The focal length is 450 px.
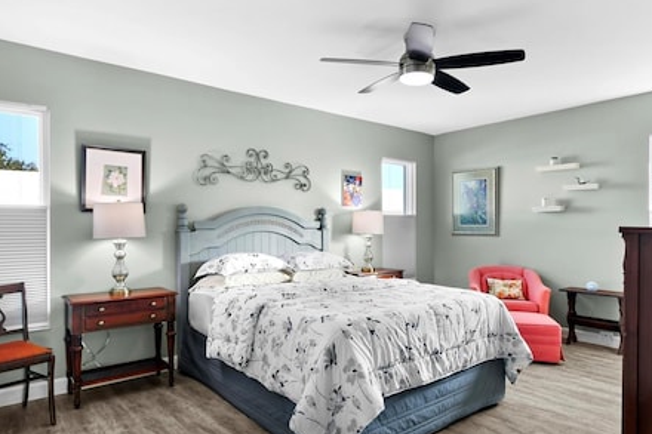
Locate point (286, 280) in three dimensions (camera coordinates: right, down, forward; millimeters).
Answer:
(-382, 620, 4414)

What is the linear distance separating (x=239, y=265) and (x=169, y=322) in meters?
0.77

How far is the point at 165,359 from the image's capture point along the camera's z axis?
4.25 m

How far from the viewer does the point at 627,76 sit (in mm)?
4190

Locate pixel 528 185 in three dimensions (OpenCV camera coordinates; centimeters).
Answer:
(261, -41, 579)

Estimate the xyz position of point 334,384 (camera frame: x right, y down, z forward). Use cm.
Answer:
(4, 90, 245)

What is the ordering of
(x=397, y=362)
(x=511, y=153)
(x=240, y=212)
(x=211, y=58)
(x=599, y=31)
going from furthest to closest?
(x=511, y=153), (x=240, y=212), (x=211, y=58), (x=599, y=31), (x=397, y=362)

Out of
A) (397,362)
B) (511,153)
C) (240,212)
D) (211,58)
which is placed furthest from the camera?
(511,153)

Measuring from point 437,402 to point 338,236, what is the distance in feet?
9.81

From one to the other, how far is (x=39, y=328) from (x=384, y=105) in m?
4.05

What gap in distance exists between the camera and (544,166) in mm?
5548

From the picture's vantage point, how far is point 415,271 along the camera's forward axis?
6.61 metres

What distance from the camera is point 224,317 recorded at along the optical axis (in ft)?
11.3

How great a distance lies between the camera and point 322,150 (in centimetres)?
557

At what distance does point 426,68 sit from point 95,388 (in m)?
3.66

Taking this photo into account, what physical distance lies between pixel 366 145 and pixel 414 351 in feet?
12.1

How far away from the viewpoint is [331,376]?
2458 mm

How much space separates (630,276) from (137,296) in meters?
3.38

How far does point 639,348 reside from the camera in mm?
1335

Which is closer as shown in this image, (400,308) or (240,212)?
(400,308)

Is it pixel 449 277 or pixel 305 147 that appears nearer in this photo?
pixel 305 147

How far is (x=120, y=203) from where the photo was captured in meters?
3.67
